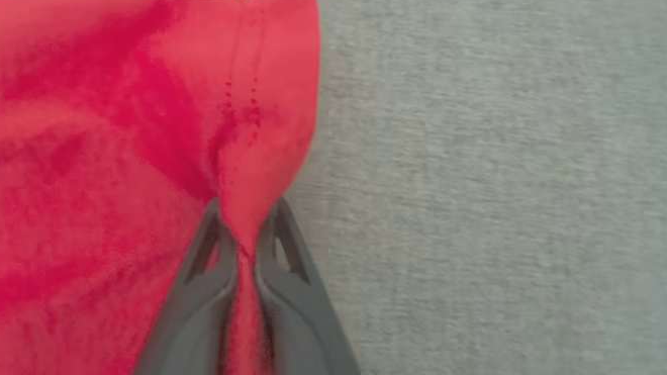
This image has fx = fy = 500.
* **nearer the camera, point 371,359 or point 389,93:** point 371,359
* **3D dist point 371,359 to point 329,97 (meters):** 0.072
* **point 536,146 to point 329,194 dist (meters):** 0.062
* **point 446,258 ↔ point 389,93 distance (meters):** 0.049
